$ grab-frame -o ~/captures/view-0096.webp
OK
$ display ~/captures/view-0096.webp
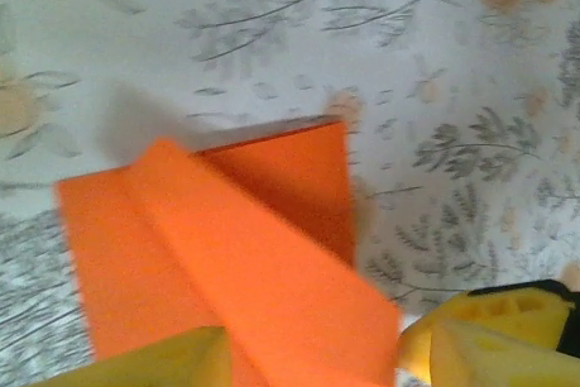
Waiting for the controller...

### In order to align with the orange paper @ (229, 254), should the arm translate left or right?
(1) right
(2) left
(2) left

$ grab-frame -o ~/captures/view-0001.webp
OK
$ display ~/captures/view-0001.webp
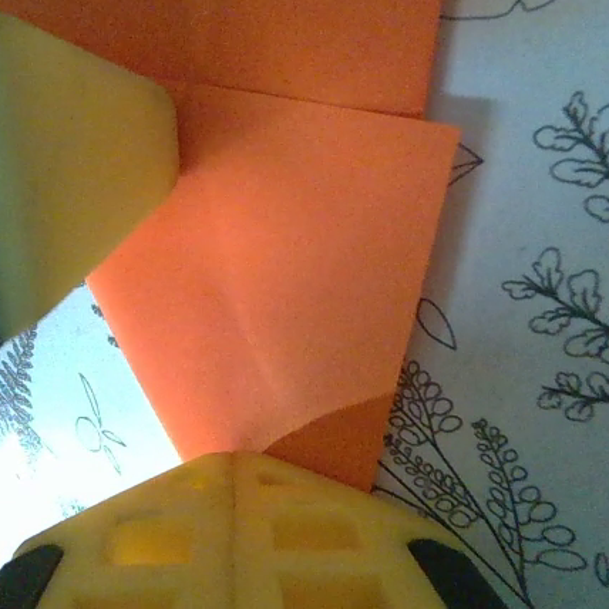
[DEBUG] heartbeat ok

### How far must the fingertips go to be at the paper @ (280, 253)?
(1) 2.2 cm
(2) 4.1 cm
(2) 4.1 cm

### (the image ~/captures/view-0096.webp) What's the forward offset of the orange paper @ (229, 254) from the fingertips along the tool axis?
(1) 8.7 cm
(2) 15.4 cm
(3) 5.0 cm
(3) 5.0 cm

